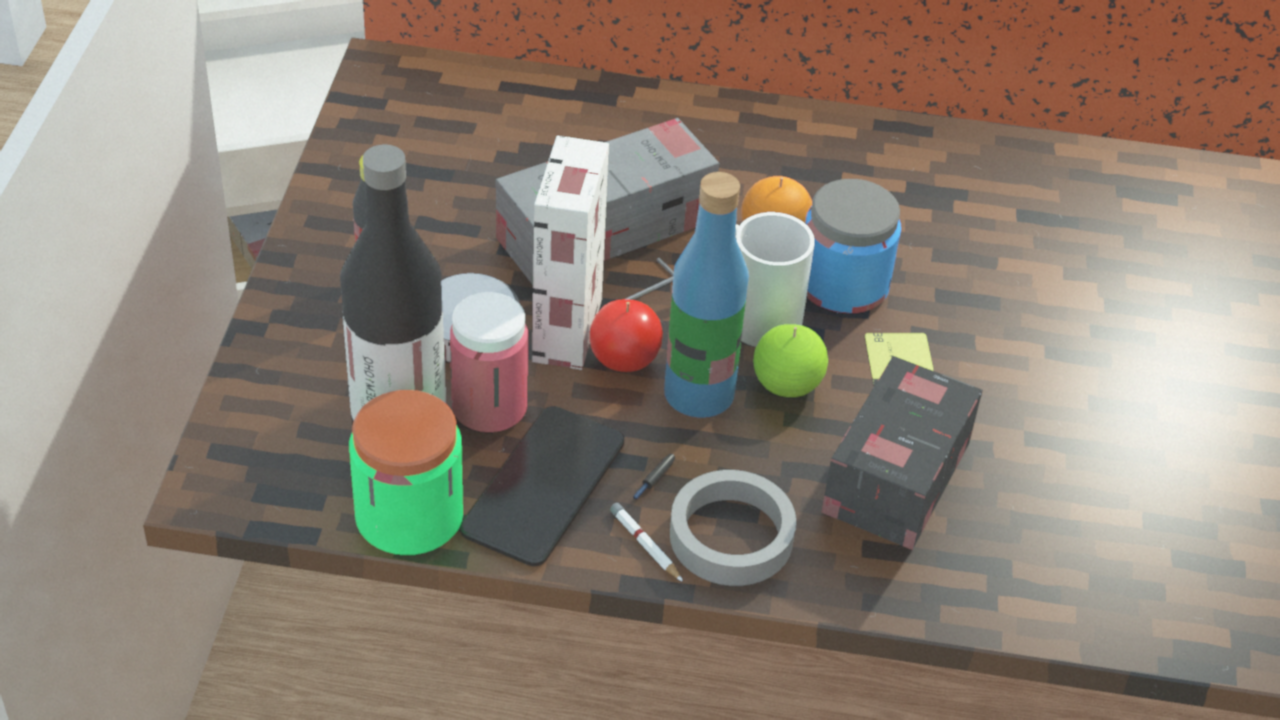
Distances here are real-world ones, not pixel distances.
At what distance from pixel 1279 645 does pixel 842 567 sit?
1.113ft

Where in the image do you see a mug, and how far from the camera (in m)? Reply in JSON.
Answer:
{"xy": [774, 272], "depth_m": 1.653}

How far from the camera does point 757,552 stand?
60.17 inches

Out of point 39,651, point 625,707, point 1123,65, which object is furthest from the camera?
point 625,707

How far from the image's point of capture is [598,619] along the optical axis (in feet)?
8.113

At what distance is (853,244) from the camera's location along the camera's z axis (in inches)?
66.55

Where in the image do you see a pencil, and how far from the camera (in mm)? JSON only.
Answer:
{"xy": [644, 539], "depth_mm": 1552}

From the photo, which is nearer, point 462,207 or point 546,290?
point 546,290

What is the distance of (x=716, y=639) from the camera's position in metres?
2.460

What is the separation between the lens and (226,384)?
1657 millimetres

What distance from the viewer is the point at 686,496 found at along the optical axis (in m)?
1.564

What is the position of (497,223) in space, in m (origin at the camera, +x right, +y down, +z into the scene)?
(-0.129, -0.123, 1.783)

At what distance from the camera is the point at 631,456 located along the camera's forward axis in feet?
5.325

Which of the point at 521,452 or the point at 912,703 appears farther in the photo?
the point at 912,703

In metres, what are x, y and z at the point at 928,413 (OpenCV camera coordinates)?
(0.231, 0.043, 1.580)

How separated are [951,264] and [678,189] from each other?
260mm

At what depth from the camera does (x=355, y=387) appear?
154.4 cm

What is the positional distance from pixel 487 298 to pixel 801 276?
0.273 meters

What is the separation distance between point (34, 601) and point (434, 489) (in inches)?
20.18
